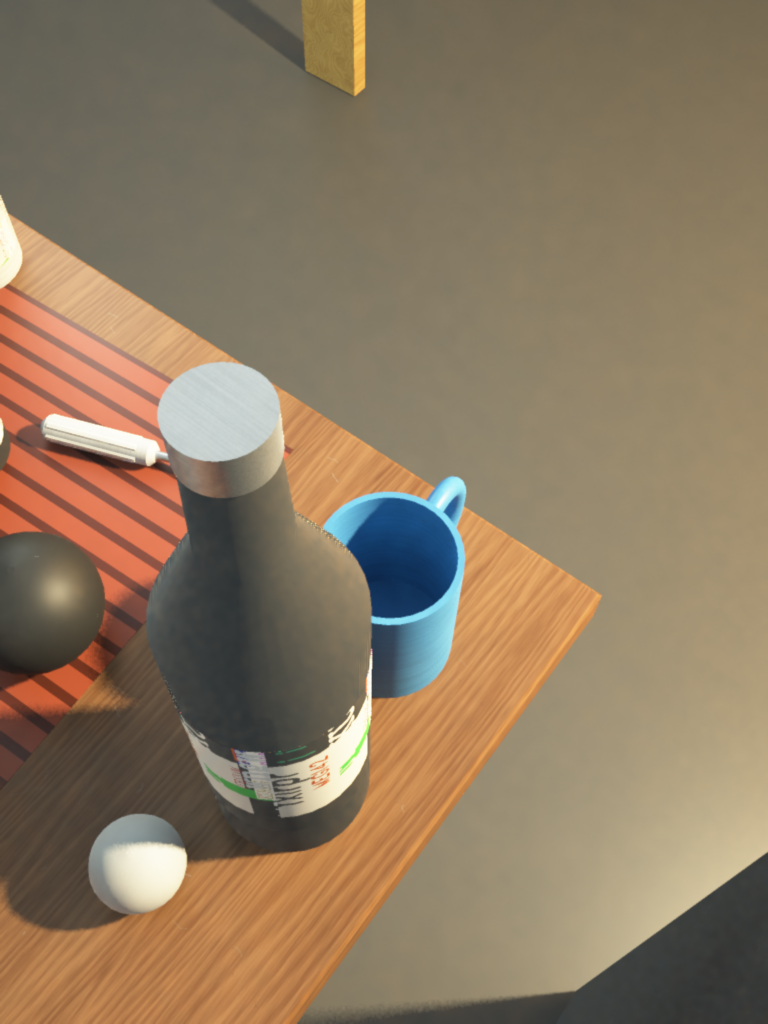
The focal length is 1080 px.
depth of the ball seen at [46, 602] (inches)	20
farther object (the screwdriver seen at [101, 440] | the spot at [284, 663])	screwdriver seen at [101, 440]
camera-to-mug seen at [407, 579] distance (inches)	22
